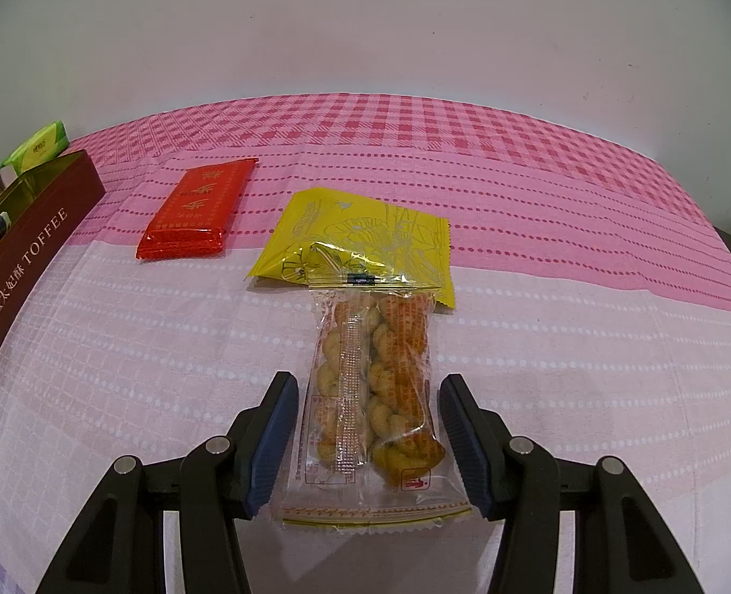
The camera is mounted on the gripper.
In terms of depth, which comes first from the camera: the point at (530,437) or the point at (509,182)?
The point at (530,437).
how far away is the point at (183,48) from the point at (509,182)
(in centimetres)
Approx. 45.1 centimeters.
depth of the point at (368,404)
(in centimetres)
Approx. 10.1 centimeters.
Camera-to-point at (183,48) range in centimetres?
Approx. 30.8 centimeters.
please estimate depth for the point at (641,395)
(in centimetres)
Approx. 11.7 centimeters.
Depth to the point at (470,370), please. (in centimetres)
Approx. 13.1 centimeters.
